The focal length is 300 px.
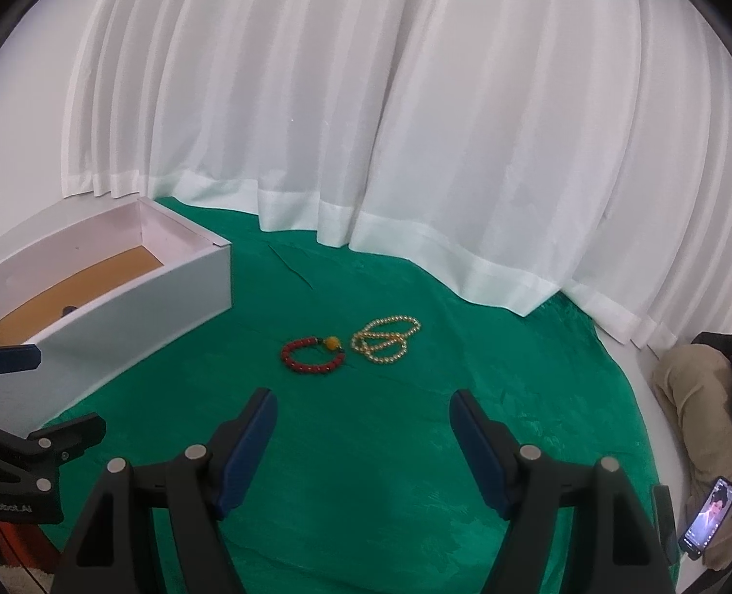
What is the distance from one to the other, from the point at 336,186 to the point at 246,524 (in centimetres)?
55.1

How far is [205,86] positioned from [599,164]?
2.923 ft

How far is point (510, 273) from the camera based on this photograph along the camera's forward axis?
51.6cm

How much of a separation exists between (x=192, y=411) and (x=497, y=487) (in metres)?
0.29

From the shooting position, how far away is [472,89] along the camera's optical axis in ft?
1.38

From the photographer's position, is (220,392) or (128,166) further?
(128,166)

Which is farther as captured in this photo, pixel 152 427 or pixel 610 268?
pixel 610 268

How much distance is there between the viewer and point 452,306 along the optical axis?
509 millimetres

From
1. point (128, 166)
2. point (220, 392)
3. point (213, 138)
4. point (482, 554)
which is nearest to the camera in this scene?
point (482, 554)

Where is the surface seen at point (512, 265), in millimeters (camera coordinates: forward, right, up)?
(510, 274, 62)

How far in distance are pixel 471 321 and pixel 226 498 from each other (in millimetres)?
485

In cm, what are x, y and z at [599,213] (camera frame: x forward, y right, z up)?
(43.3, 45.5, 17.0)

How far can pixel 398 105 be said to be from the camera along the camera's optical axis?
45.9 centimetres

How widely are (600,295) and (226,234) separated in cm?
88.0

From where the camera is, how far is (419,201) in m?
0.56

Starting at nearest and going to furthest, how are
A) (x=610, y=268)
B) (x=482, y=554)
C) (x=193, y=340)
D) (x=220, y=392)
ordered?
(x=482, y=554) < (x=220, y=392) < (x=193, y=340) < (x=610, y=268)

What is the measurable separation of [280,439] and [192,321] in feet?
0.65

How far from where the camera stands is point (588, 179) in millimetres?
408

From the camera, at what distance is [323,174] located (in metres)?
0.57

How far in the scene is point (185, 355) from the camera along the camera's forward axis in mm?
310

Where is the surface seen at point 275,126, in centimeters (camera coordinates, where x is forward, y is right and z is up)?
(52.6, -18.6, 35.7)

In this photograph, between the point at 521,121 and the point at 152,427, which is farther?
the point at 521,121

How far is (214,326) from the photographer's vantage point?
1.189 feet
